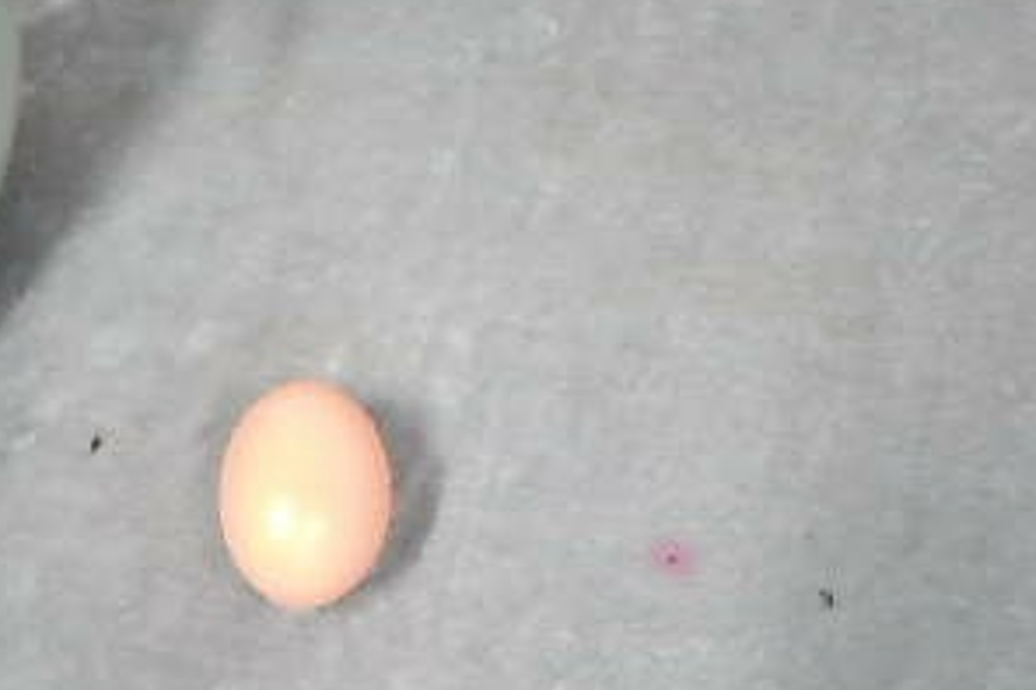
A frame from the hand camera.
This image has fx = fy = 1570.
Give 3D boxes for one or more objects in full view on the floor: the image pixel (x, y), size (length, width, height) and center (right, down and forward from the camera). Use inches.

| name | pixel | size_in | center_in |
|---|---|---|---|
| brown egg | [306, 474] | [2.1, 1.6, 1.5] | [-2.0, 1.6, 15.1] |

